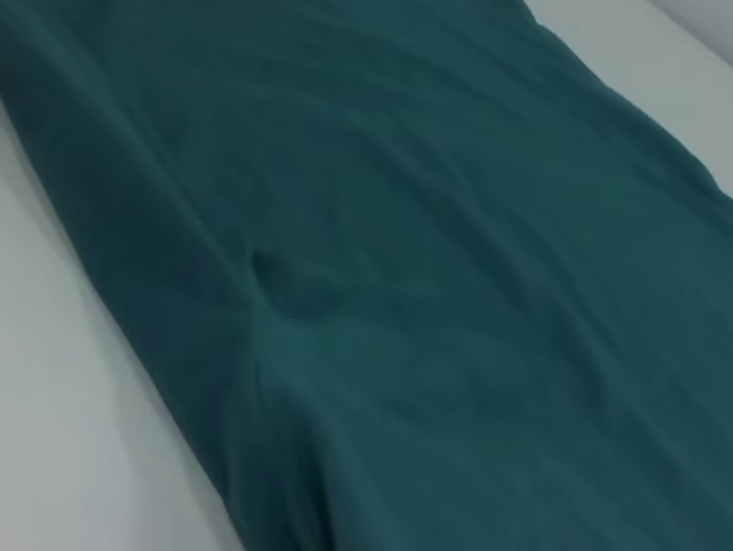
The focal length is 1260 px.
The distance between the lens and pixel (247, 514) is 286 mm.
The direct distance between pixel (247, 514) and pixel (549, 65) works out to 546 mm.
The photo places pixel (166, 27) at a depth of 508 mm.
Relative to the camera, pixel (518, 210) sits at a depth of 540 mm.
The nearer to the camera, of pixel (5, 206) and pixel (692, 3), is pixel (5, 206).
